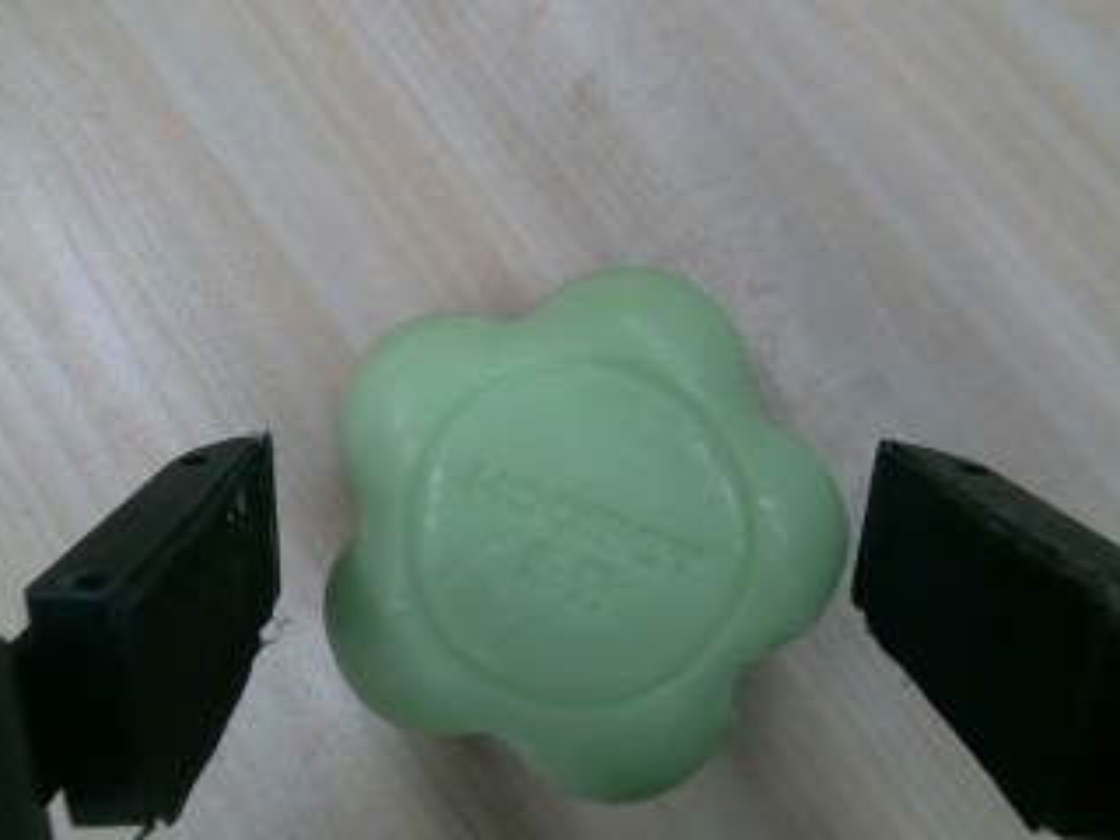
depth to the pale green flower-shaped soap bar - 3.3 inches.
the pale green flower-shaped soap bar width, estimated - 2.2 inches.
